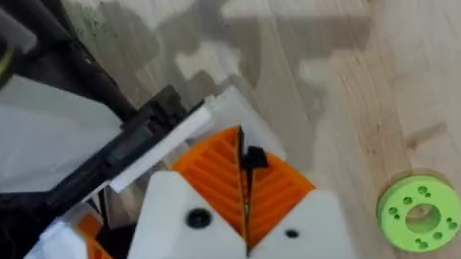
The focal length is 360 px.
**Question:** For a two-finger grasp, how wide is the green disc located at (420,206)? In centimeters, please. A rough figure will do.
**Answer:** Around 9 cm

**Question:** So how far away from us is the green disc located at (420,206) in this picture? In centimeters, please. A rough figure will do.
**Answer:** Around 40 cm

